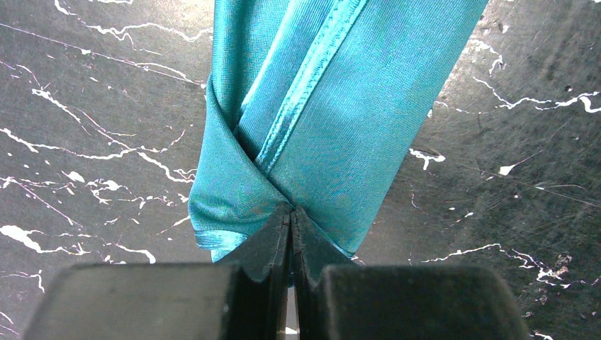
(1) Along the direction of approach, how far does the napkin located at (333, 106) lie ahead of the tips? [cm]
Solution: 1.5
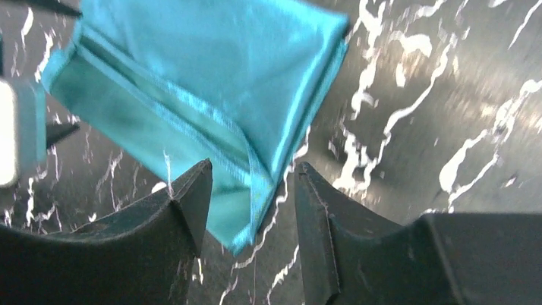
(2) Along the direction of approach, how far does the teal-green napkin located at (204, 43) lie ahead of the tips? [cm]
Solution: 13.2
